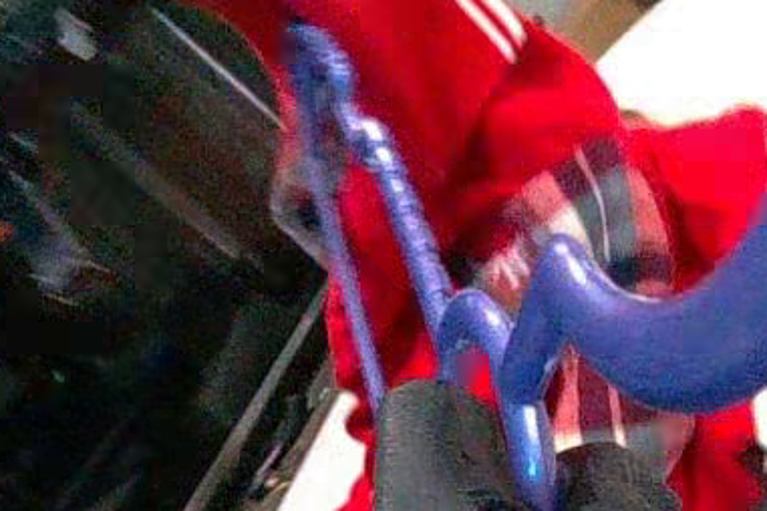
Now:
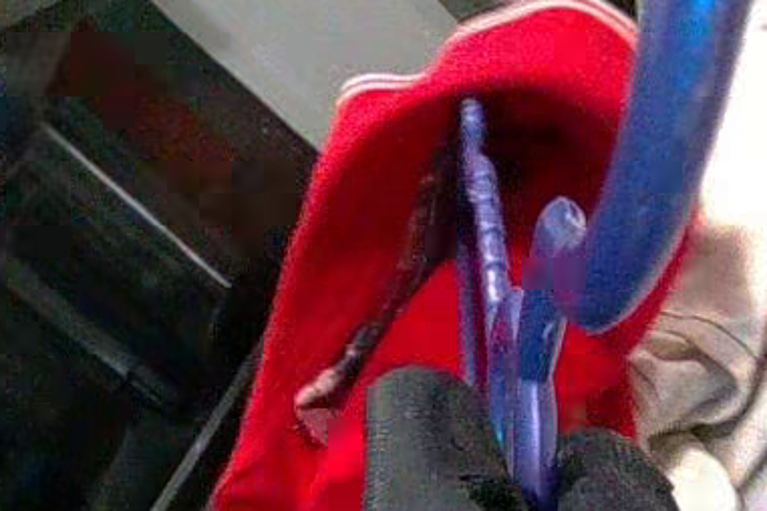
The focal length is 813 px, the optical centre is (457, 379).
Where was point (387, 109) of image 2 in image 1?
moved
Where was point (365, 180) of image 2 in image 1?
moved
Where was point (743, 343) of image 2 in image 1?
out of view
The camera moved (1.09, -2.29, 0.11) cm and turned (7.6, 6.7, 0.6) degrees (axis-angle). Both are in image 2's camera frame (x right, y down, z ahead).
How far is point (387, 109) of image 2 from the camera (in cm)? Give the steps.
In image 1: it moved, so can't triangulate
Depth by eye: about 20.0 cm
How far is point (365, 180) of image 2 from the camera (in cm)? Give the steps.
In image 1: it moved, so can't triangulate
Depth by eye: about 21.5 cm
